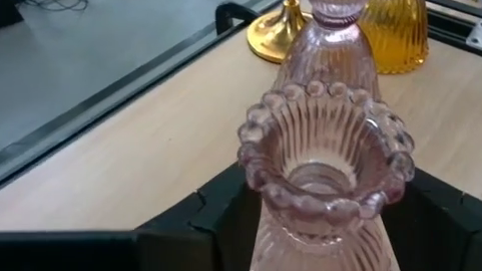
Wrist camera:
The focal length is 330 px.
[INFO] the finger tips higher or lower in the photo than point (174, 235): higher
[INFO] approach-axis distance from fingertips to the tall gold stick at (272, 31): 15 centimeters
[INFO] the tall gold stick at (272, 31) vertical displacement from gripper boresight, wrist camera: 3 centimeters up
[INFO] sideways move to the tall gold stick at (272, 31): 2 centimeters left
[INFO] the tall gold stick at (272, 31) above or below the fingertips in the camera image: above
